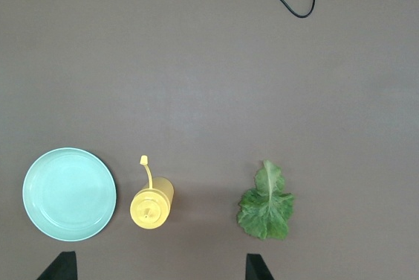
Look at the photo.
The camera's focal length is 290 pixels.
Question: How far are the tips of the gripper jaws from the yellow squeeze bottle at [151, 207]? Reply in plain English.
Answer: The yellow squeeze bottle at [151, 207] is located 28.7 cm from the end effector's fingertips.

